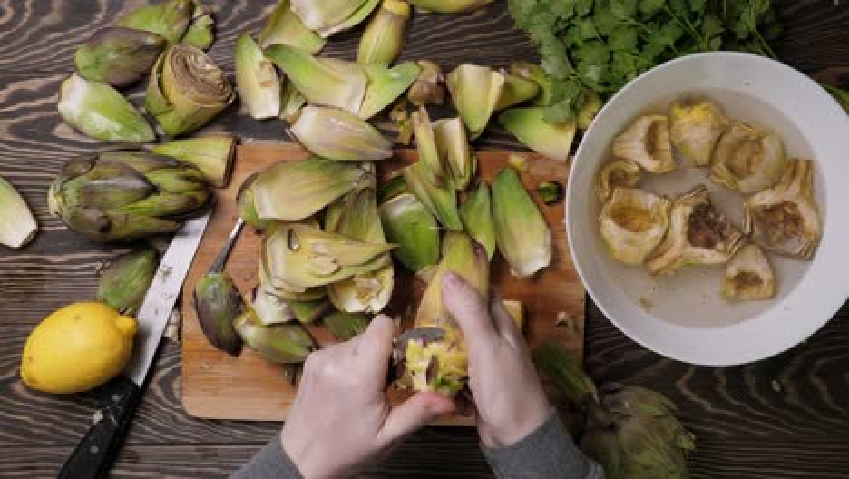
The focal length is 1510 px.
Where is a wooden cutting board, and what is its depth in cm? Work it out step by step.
Location: (269, 383)
Edge pixels: (185, 332), (566, 249)
Size in the image = sqrt((566 - 185)^2 + (332 - 249)^2) = 390 px
True size ≈ 27.7 cm
Depth = focal length * true size / size in the image = 1510 * 27.7 / 390 = 107.2 cm
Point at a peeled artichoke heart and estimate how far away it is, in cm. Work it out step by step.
Location: (436, 316)
Edge pixels: (427, 389), (467, 236)
Size in the image = sqrt((467 - 427)^2 + (389 - 236)^2) = 158 px
True size ≈ 10.1 cm
Depth = focal length * true size / size in the image = 1510 * 10.1 / 158 = 96.5 cm
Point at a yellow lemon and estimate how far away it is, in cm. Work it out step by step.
Location: (77, 349)
Edge pixels: (20, 374), (135, 322)
Size in the image = sqrt((135 - 20)^2 + (374 - 322)^2) = 126 px
True size ≈ 8.6 cm
Depth = focal length * true size / size in the image = 1510 * 8.6 / 126 = 103.1 cm
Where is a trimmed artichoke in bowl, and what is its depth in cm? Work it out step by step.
Location: (786, 215)
Edge pixels: (780, 254), (797, 160)
Size in the image = sqrt((797 - 780)^2 + (254 - 160)^2) = 96 px
True size ≈ 6.4 cm
Depth = focal length * true size / size in the image = 1510 * 6.4 / 96 = 100.7 cm
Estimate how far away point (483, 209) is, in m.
1.059
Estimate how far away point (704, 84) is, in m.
0.994
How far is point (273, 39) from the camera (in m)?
1.072
